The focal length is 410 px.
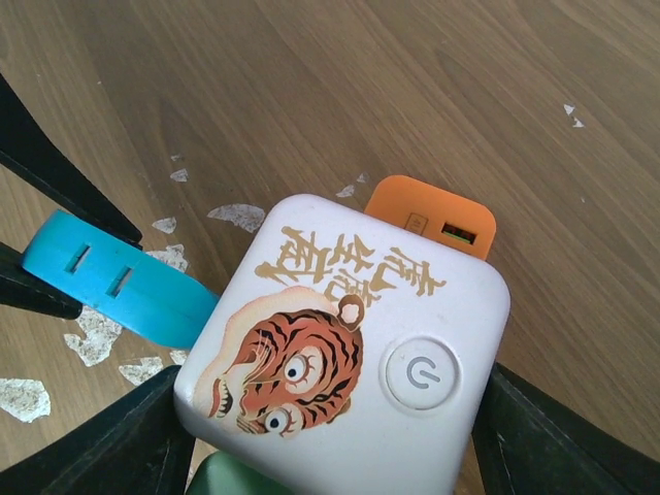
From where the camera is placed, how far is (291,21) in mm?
237

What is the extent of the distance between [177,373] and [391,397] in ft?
0.147

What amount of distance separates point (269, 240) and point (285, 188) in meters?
0.113

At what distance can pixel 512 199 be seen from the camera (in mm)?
189

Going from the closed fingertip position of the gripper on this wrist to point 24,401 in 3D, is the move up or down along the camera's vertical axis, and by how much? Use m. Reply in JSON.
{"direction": "down", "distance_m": 0.030}

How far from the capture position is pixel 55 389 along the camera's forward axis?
16.7 cm

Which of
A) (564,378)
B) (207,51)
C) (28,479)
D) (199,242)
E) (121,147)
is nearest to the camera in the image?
(28,479)

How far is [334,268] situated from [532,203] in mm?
143

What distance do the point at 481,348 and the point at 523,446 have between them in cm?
1.8

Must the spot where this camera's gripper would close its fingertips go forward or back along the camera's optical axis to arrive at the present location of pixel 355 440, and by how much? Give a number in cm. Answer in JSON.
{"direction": "back", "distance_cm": 2.4}

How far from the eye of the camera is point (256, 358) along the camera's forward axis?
77 millimetres

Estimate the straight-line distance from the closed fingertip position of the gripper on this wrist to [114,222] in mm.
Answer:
72

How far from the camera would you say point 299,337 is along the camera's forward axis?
0.257 feet

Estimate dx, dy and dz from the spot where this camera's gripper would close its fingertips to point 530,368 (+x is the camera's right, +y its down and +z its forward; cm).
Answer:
(8.0, 1.5, 6.6)

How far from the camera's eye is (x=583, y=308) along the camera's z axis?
17.0 cm

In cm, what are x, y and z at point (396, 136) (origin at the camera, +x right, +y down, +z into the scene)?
(3.3, -5.7, 20.5)

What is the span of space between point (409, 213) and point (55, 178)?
0.113 metres

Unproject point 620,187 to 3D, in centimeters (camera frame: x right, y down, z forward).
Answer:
(13.7, -2.9, 18.9)

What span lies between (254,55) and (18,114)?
0.548 feet

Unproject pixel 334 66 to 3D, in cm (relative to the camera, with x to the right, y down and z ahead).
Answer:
(0.2, -10.1, 22.3)

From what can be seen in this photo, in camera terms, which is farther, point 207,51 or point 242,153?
point 207,51

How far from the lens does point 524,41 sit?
224 millimetres

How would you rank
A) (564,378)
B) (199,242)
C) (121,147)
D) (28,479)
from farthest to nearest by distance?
(121,147)
(199,242)
(564,378)
(28,479)

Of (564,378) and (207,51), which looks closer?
(564,378)

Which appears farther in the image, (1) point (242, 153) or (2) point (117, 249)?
(1) point (242, 153)

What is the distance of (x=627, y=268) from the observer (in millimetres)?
175

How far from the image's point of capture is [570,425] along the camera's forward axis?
6.3cm
